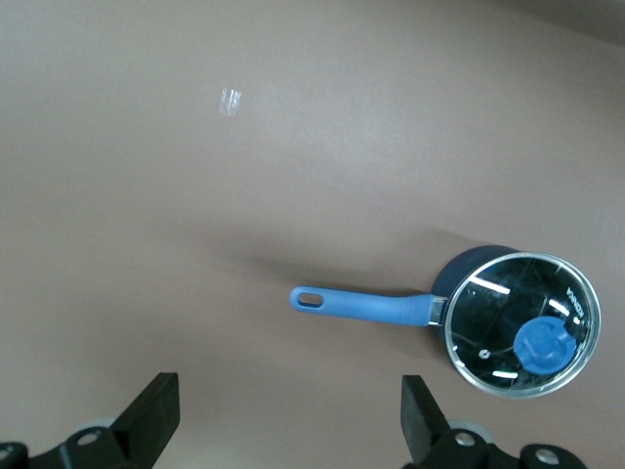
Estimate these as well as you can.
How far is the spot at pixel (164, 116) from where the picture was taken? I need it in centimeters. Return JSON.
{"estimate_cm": 48.1}
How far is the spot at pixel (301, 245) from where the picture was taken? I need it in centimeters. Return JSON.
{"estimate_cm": 50.0}
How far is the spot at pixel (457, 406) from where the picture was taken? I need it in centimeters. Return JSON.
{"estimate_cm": 52.7}
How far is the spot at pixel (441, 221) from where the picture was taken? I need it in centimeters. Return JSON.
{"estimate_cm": 48.9}
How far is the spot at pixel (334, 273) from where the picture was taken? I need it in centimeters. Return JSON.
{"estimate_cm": 50.5}
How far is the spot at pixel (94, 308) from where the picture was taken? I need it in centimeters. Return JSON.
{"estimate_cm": 52.4}
